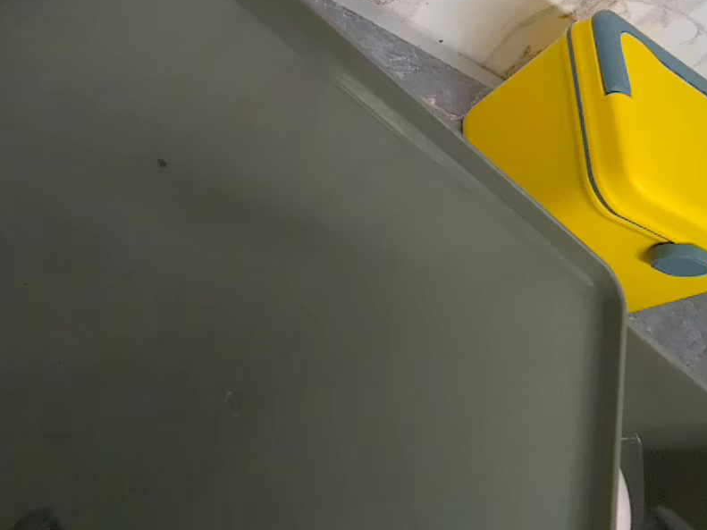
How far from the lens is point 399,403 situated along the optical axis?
0.15 m

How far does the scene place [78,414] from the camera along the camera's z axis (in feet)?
0.36

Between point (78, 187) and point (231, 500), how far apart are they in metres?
0.07

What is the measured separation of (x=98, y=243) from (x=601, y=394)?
15.1 centimetres

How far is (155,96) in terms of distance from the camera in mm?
138

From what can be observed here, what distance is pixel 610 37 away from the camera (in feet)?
1.39

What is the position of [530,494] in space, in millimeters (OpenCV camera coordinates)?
(46, 56, 165)

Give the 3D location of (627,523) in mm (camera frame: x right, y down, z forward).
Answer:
(119, 103, 274)

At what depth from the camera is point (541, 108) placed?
17.87 inches

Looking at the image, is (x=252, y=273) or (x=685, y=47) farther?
(x=685, y=47)

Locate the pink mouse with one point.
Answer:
[625,512]

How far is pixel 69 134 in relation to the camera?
124mm

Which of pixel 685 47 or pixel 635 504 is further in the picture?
pixel 685 47

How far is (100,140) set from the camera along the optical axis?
0.13 meters

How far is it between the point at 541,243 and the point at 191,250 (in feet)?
0.38

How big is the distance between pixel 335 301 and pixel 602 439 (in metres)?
0.09

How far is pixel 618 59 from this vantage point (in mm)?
417

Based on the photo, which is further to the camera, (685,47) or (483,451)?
(685,47)
